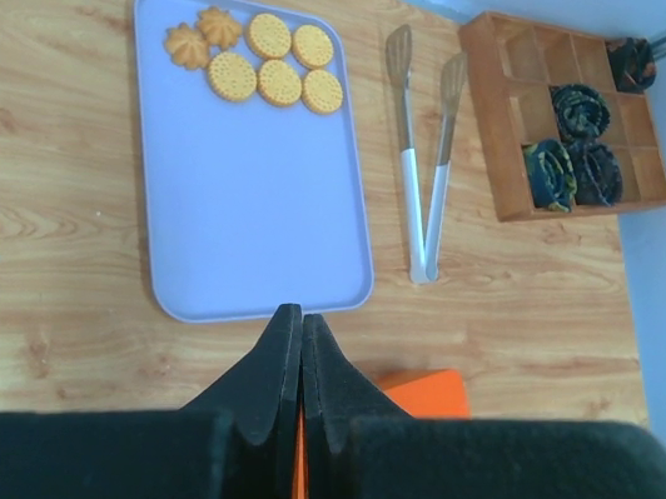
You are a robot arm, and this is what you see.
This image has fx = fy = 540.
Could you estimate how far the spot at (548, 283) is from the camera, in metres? That's 0.716 m.
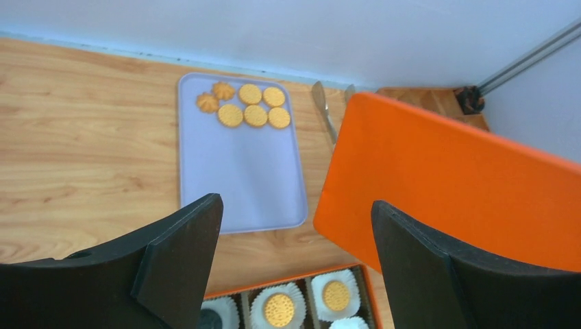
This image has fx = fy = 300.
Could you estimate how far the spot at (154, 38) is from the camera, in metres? That's 0.527 m.
